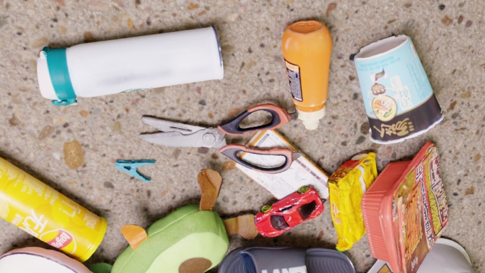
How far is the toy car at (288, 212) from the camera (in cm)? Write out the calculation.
Edge pixels: (255, 228), (319, 197)
Real size parallel to the image plane ≈ 10.6 cm
Apparent size = √((319 − 255)² + (228 − 197)²) = 71 px
Focal length ≈ 620 px
Depth = focal length × real size / apparent size = 620 × 10.6 / 71 = 92.6 cm
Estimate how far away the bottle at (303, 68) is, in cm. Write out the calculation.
Edge pixels: (306, 20), (306, 129)
Real size parallel to the image plane ≈ 14.7 cm
Apparent size = 129 − 20 = 109 px
Depth = focal length × real size / apparent size = 620 × 14.7 / 109 = 83.6 cm
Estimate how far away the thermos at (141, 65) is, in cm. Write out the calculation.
Edge pixels: (37, 78), (221, 55)
Real size parallel to the image plane ≈ 23.2 cm
Apparent size = √((221 − 37)² + (78 − 55)²) = 185 px
Depth = focal length × real size / apparent size = 620 × 23.2 / 185 = 77.8 cm
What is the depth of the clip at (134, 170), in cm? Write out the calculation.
Edge pixels: (117, 168), (149, 177)
Real size parallel to the image plane ≈ 4.7 cm
Apparent size = √((149 − 117)² + (177 − 168)²) = 33 px
Depth = focal length × real size / apparent size = 620 × 4.7 / 33 = 88.3 cm
